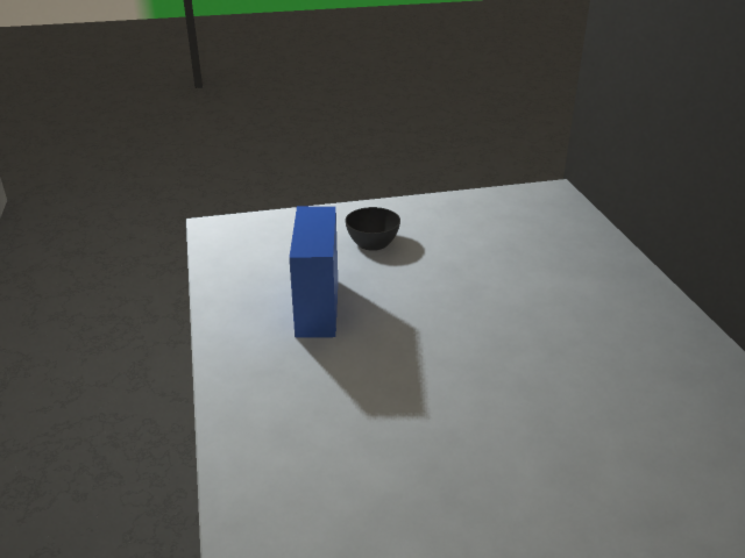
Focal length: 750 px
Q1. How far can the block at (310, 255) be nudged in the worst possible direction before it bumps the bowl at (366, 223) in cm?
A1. 8.0 centimetres.

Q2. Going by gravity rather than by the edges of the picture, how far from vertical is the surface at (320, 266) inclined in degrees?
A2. 0 degrees.

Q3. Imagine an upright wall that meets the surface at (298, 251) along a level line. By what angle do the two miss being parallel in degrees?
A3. 89 degrees.

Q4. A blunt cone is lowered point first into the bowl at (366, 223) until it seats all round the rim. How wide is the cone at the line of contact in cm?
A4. 8.2 centimetres.

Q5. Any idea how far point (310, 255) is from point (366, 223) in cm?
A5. 30.0 centimetres.

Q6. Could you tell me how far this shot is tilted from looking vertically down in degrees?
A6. 57 degrees.

